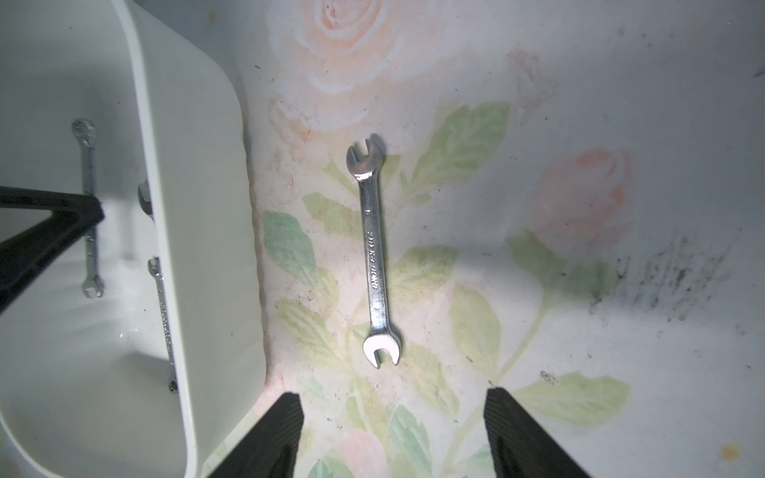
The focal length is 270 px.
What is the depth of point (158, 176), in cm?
10.6
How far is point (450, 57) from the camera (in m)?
0.134
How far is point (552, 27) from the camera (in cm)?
12.1
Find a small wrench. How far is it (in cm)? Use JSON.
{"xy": [362, 165], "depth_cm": 15.0}
